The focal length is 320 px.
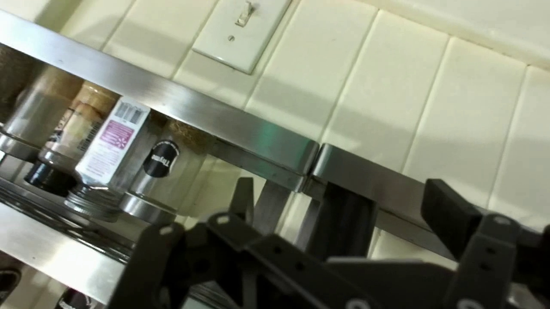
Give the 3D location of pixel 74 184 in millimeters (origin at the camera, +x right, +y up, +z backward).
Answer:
(-163, -23, -253)

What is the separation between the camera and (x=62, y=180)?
0.829 ft

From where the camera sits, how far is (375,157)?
302 millimetres

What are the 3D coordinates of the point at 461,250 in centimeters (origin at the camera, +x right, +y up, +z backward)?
(7.6, -3.9, -12.9)

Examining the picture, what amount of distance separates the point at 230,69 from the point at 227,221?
0.799 ft

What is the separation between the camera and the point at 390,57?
328 millimetres

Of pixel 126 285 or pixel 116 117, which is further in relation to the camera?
pixel 116 117

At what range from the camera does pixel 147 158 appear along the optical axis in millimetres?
247

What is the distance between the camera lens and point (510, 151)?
11.91 inches

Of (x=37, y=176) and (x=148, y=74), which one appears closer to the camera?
(x=148, y=74)

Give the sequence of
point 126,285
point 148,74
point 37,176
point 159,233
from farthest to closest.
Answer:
point 37,176 → point 148,74 → point 159,233 → point 126,285

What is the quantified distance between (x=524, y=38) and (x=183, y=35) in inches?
13.65

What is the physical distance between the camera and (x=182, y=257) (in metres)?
0.107

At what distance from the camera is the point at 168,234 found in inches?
4.11

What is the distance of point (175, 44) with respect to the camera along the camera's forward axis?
33.5cm

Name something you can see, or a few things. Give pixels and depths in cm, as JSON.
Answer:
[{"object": "thyme jar", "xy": [160, 171], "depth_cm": 24.2}]

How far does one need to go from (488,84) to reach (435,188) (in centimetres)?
24.0

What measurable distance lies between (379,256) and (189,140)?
191 mm
